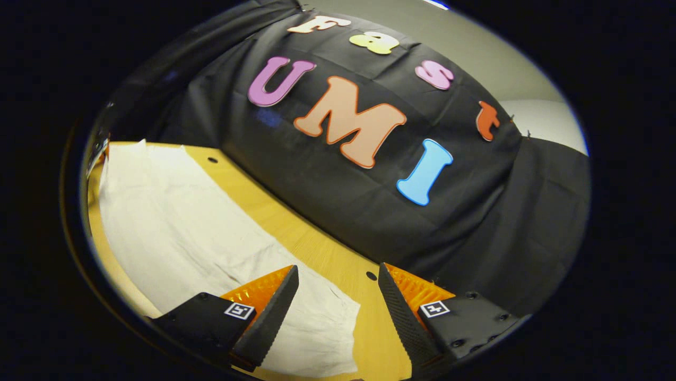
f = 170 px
The spot at pixel [237, 268] is less than 60 cm from camera, true?
yes
The black cloth wall at [476, 222] is less than 50 cm from camera, true?
no
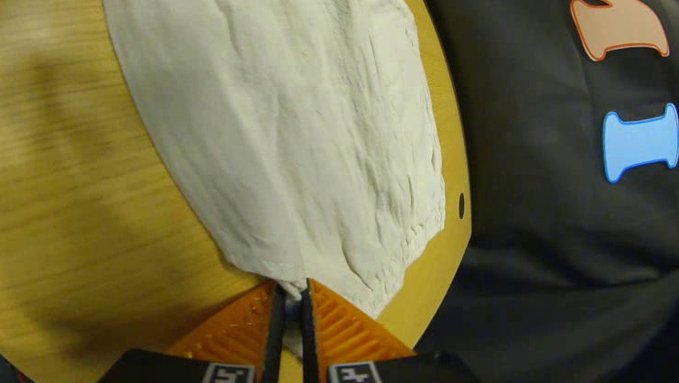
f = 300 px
The spot at pixel [480, 265] is less than 100 cm from camera, true?
yes
The spot at pixel [515, 170] is less than 40 cm from camera, true?
no
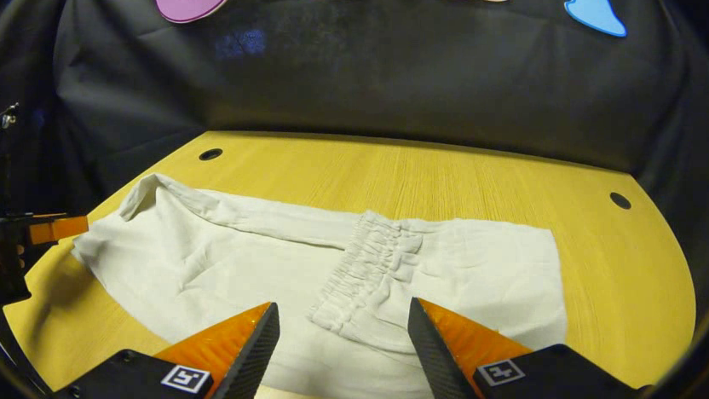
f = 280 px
The yellow table at [440, 174] is less than 90 cm from camera, true?
yes
The gathered elastic waist at [366, 269] is less than 10 cm from camera, true?
no
